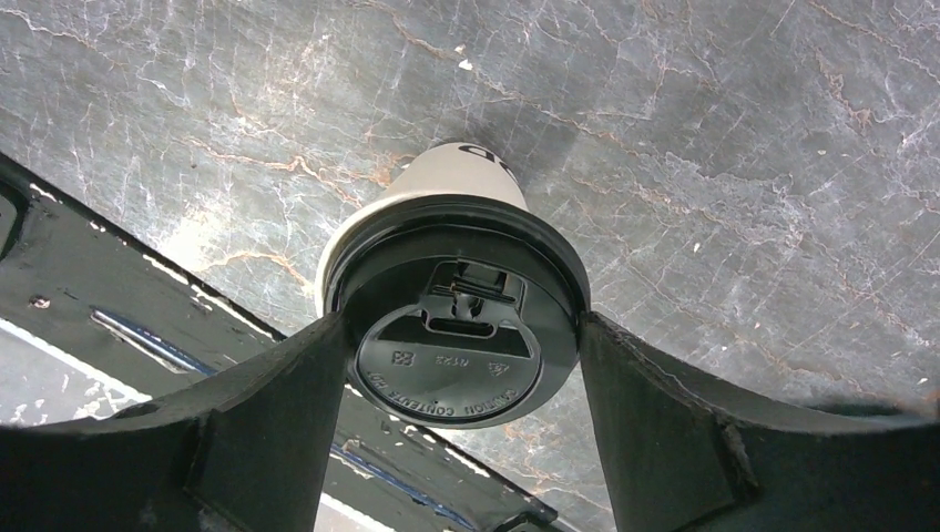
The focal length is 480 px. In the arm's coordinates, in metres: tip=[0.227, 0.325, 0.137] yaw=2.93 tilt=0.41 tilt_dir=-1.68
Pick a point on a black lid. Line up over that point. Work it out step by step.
Black lid: pixel (460, 334)
Going straight down, the gripper lands at: (462, 321)
Error right in the image ~ -0.001 m
Error up in the image ~ -0.001 m
Image right, in the arm's axes = (cos(yaw), sin(yaw)) = (cos(2.93), sin(2.93)) = (-0.978, 0.210)
Image up, in the arm's axes = (-sin(yaw), cos(yaw)) = (-0.210, -0.978)
Move = error right * image right + error up * image up = -0.001 * (-0.978, 0.210) + (-0.001) * (-0.210, -0.978) = (0.001, 0.001) m
New position = tip + move = (0.227, 0.325) + (0.001, 0.001) = (0.228, 0.326) m
Distance to move = sqrt(0.001**2 + 0.001**2) = 0.001 m
Lined up before the move (within 0.02 m)? 0.001 < 0.02, so yes
